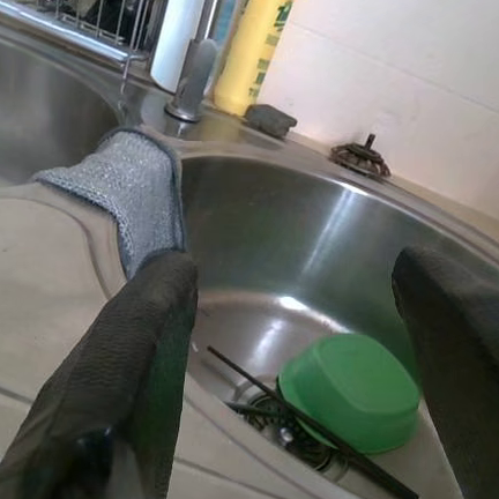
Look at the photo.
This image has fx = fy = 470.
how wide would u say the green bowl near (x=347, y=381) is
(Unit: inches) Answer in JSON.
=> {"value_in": 5.0}
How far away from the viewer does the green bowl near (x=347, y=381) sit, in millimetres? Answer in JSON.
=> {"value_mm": 441}
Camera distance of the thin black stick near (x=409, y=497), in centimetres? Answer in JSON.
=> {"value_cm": 39.9}
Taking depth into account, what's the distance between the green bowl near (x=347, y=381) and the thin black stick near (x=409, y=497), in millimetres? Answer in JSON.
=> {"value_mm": 107}
